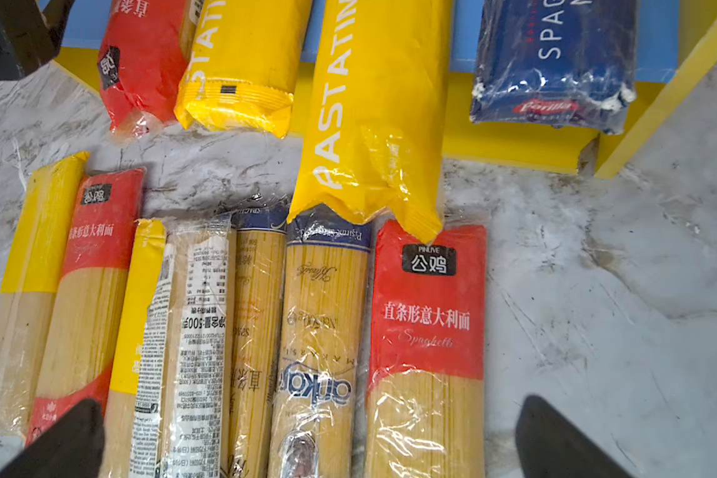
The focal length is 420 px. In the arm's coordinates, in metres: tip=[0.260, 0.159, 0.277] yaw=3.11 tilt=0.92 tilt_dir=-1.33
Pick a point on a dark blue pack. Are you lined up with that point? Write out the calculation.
Dark blue pack: pixel (555, 75)
Where the gripper would land, going straight down: (417, 386)
Error right in the image ≈ 0.087 m
Error up in the image ≈ 0.120 m
Image right, in the arm's axes = (cos(yaw), sin(yaw)) = (cos(3.11), sin(3.11)) = (-1.000, 0.032)
Image up, in the arm's axes = (-sin(yaw), cos(yaw)) = (-0.032, -1.000)
Move = error right × image right + error up × image up = 0.087 × (-1.000, 0.032) + 0.120 × (-0.032, -1.000) = (-0.091, -0.117) m
Goal = tip + move = (0.260, 0.159) + (-0.091, -0.117) = (0.169, 0.042) m
Distance to move = √((-0.091)² + (-0.117)²) = 0.148 m
Lined up (within 0.02 m)? 0.148 ≥ 0.02, so no
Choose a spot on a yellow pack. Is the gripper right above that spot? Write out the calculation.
Yellow pack: pixel (376, 119)
Where the gripper would land, going straight down: (417, 386)
Error right in the image ≈ 0.008 m (as if seen from straight overhead; perspective puts the point's pixel left of the landing spot)
Error up in the image ≈ 0.116 m
Image right, in the arm's axes = (cos(yaw), sin(yaw)) = (cos(3.11), sin(3.11)) = (-1.000, 0.032)
Image up, in the arm's axes = (-sin(yaw), cos(yaw)) = (-0.032, -1.000)
Move = error right × image right + error up × image up = 0.008 × (-1.000, 0.032) + 0.116 × (-0.032, -1.000) = (-0.012, -0.116) m
Goal = tip + move = (0.260, 0.159) + (-0.012, -0.116) = (0.248, 0.043) m
Distance to move = √((-0.012)² + (-0.116)²) = 0.117 m
Lined up (within 0.02 m)? 0.117 ≥ 0.02, so no
